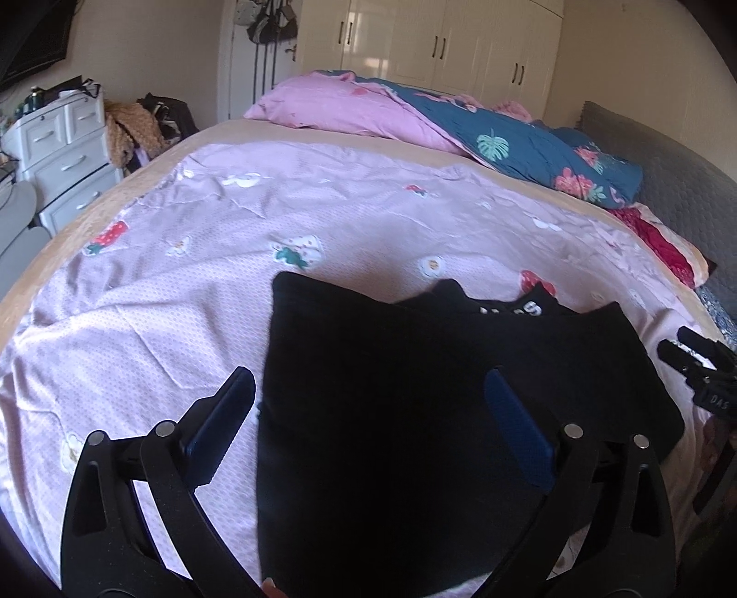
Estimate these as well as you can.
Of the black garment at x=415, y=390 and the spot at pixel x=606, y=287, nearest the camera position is the black garment at x=415, y=390.
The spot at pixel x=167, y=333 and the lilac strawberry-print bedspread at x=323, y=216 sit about 24.1 cm from each other.
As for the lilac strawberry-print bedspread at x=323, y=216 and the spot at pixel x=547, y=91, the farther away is the spot at pixel x=547, y=91.
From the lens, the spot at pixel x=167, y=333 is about 19.0 cm away.
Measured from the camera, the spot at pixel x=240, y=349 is 19.8 cm away.
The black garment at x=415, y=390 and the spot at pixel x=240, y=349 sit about 13.3 cm from each other.
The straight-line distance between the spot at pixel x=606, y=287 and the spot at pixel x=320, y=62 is 255.4 cm.
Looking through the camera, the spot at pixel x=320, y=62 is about 179.6 cm away.
